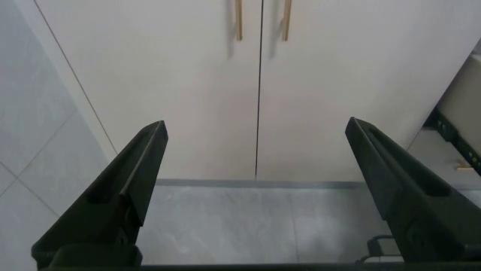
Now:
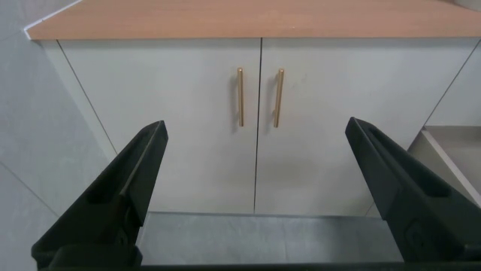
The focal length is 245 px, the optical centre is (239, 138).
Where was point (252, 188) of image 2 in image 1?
[254, 144]
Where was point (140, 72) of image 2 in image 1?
out of view
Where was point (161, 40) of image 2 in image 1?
out of view
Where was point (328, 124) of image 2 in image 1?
[351, 42]
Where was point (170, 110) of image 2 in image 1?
[148, 23]
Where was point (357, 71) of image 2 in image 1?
out of view
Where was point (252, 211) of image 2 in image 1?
[254, 177]
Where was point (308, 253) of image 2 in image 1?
[320, 227]
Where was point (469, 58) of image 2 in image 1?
out of view
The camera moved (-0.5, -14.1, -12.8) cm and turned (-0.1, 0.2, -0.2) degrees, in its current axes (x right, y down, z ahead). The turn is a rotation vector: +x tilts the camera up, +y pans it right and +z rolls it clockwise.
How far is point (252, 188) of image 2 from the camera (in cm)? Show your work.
In image 1: (254, 144)
Lens distortion: small
Without the rotation = (254, 144) rotated by (0.1, -0.2, 0.2) degrees = (253, 144)
Shift in y = 144 − 188 = -44 px
Pixels from centre = 144 − 138 = 6 px
Depth = (focal length × move down − pixels from centre × move ahead) ÷ shift = (245 × (-14.1) − 6 × (-12.8)) ÷ (-44) = (-3454.5 − (-76.8)) ÷ (-44) = -3377.7 ÷ (-44) = 76.8 cm
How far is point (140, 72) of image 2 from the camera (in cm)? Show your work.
In image 1: out of view, so can't triangulate
Depth ≈ 49.3 cm
